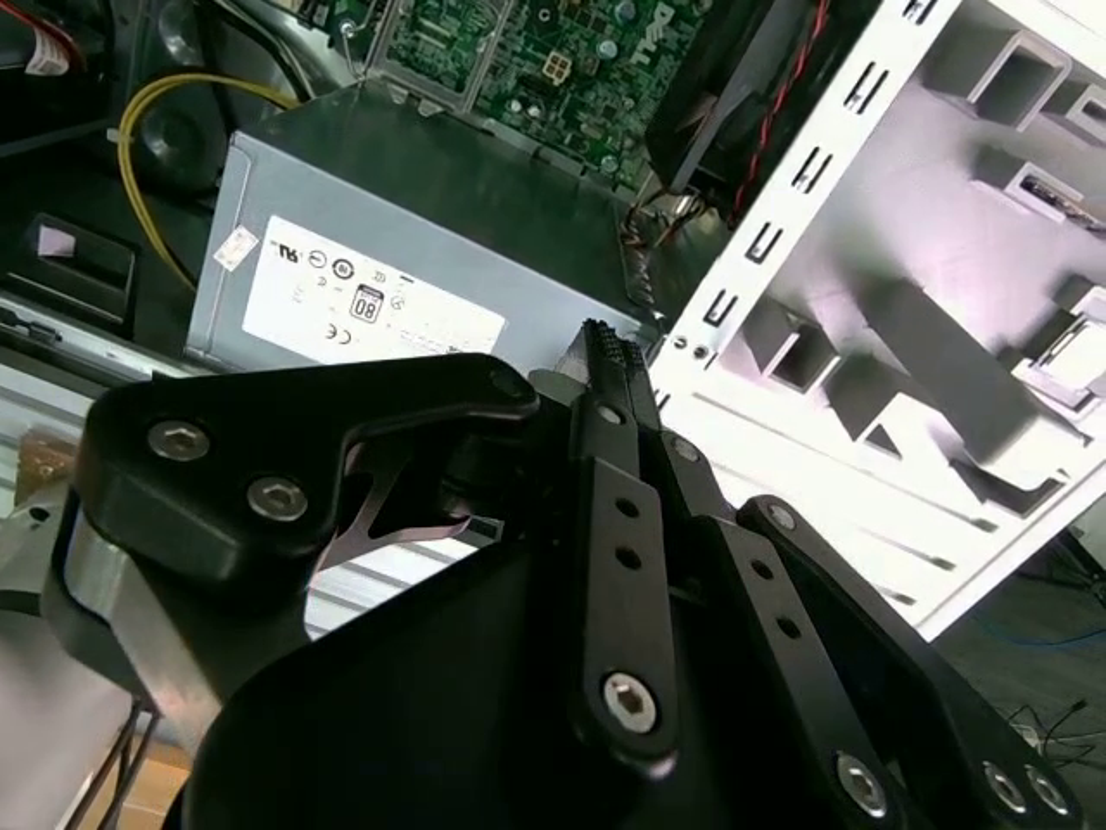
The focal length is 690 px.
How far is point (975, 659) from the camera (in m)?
1.779
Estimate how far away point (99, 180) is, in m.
0.330
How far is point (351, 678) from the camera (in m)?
0.062
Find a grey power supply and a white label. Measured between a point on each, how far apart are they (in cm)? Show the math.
Grey power supply: at (382, 232), depth ≈ 20.7 cm
White label: at (239, 242), depth ≈ 21.0 cm
Difference across the image ≈ 4.5 cm
Depth difference = 21.0 - 20.7 = 0.3 cm
Distance = √(difference across the image² + depth difference²) = √(4.5² + 0.3²) = 4.5 cm
